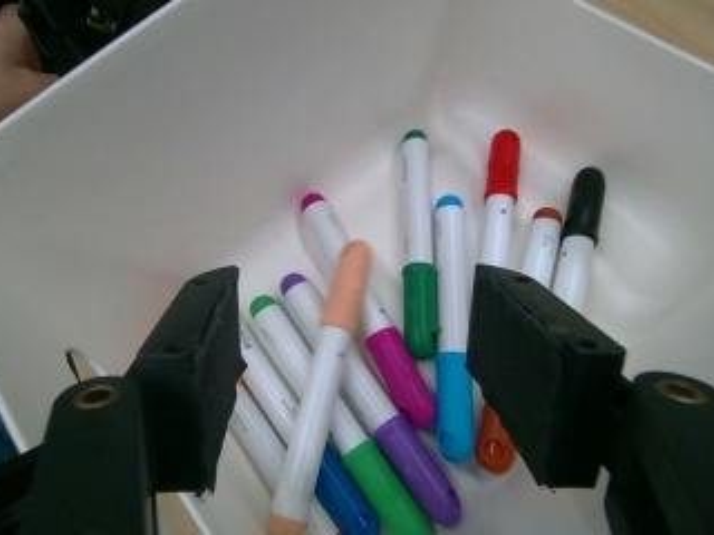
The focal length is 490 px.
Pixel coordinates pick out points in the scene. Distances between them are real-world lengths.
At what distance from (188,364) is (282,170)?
0.190m

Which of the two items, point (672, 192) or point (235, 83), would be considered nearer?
point (235, 83)

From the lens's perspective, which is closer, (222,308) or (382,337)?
(222,308)

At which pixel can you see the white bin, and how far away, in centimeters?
[65,190], 16.3 centimeters

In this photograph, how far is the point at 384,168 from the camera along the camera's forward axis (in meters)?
0.285

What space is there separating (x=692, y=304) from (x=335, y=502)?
18.2 centimetres

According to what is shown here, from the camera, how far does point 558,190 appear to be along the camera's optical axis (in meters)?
0.273

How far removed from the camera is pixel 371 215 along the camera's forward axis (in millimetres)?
276

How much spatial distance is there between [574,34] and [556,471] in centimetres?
21.8

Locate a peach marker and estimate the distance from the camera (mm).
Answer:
[322,377], 220 mm

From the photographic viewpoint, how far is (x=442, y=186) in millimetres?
280

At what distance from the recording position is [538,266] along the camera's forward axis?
0.243 meters

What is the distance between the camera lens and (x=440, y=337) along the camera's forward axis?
0.766 feet

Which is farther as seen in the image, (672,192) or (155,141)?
(672,192)

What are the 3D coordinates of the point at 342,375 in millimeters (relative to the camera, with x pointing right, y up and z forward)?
(-7, -50, 225)

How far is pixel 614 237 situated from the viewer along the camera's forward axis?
0.261 meters

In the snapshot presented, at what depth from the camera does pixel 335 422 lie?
0.216 metres

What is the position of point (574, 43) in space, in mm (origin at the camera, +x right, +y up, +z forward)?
(101, 105, 235)

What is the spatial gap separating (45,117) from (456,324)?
186mm
